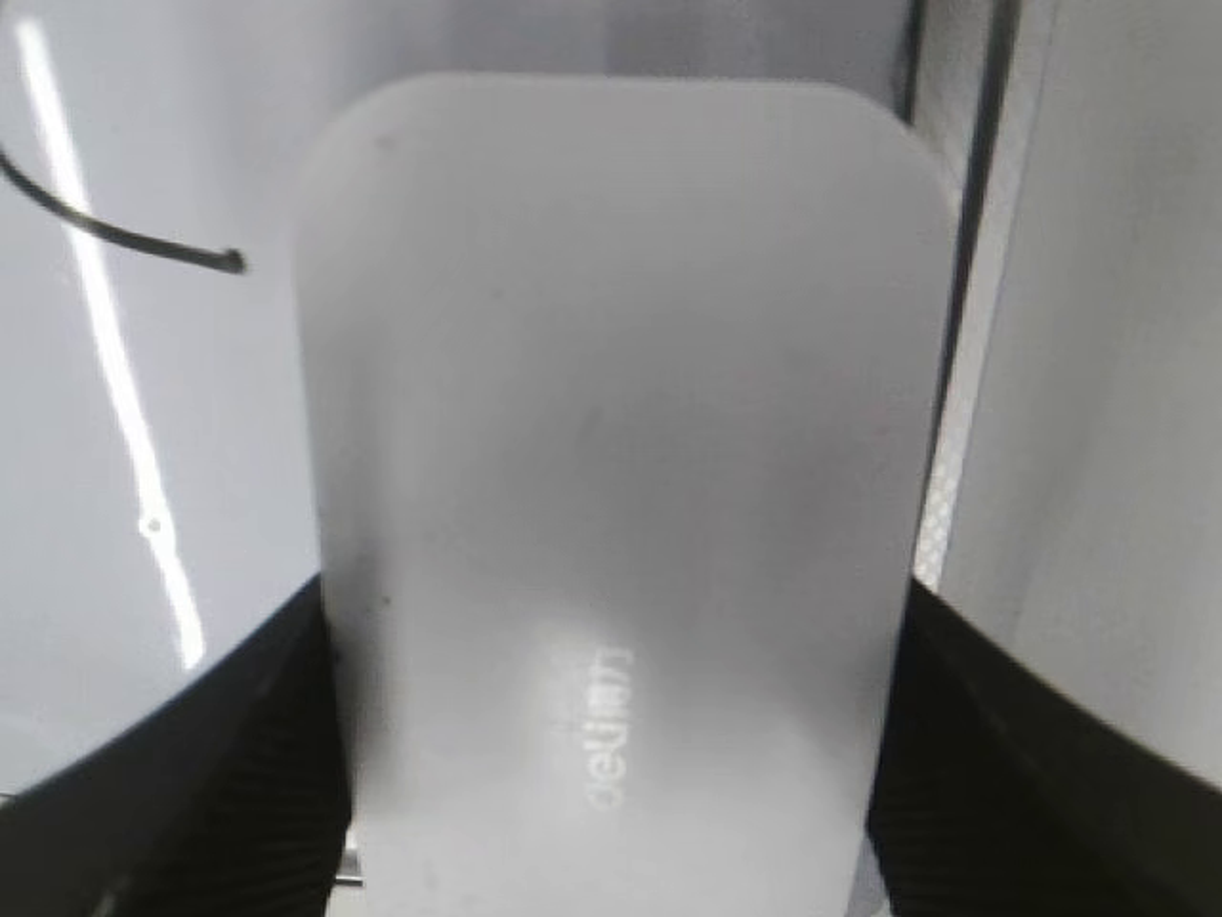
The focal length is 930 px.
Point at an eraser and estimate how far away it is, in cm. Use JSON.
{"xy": [611, 440], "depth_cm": 9.2}
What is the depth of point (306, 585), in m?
0.108
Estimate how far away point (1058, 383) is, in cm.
16.3
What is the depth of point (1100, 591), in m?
0.183
